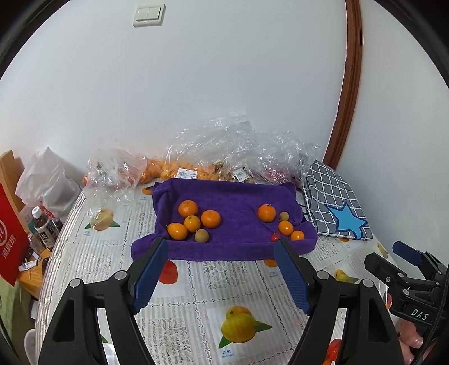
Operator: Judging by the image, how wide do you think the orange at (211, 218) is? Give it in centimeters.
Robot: About 4.1cm.
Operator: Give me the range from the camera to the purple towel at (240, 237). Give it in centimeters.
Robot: About 35.1cm from the camera.
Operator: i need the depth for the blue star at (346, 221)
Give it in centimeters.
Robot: That's 41.2cm.
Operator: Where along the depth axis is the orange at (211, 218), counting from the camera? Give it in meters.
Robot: 0.350m or so.
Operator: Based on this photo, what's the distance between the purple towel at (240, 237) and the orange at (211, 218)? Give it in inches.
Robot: It's about 2.9in.
